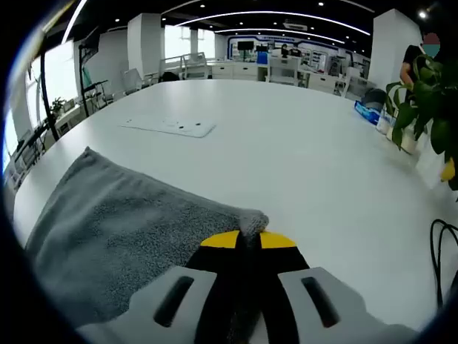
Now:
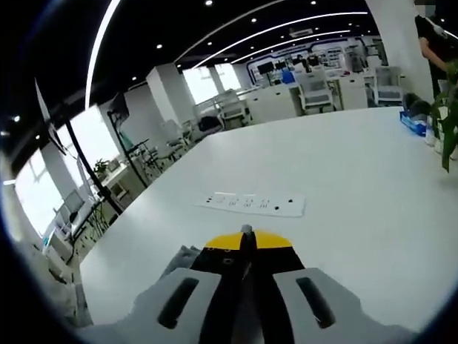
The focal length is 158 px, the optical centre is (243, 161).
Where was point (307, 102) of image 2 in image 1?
hidden
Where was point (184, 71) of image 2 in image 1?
[166, 26]
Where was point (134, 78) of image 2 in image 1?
[117, 20]
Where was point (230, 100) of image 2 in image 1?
[198, 64]
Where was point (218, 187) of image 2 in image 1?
[144, 112]
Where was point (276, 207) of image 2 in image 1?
[181, 127]
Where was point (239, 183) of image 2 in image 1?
[162, 110]
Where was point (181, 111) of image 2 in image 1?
[147, 63]
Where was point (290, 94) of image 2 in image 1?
[257, 73]
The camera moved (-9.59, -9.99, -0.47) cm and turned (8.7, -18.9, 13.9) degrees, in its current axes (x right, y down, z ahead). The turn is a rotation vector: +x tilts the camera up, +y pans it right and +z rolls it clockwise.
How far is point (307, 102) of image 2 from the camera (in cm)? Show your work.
Same point in image 1: hidden, so can't triangulate
Estimated depth ≈ 217.9 cm
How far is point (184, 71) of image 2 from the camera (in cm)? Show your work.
Same point in image 1: (166, 26)
Lens distortion: too large to triangulate
Estimated depth ≈ 470.3 cm
